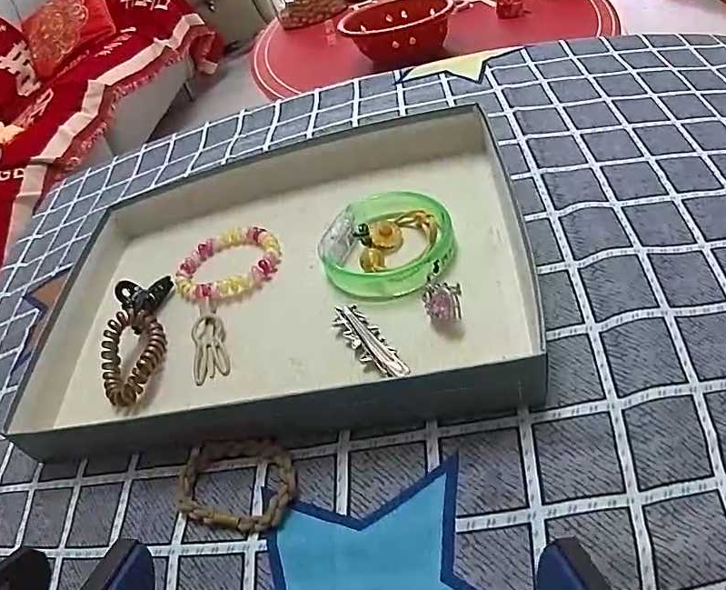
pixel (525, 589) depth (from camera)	17.4 centimetres
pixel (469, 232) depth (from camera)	31.1 centimetres
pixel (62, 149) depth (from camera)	123.2 centimetres
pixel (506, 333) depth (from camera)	25.5 centimetres
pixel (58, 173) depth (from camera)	119.4 centimetres
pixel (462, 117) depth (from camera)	35.2 centimetres
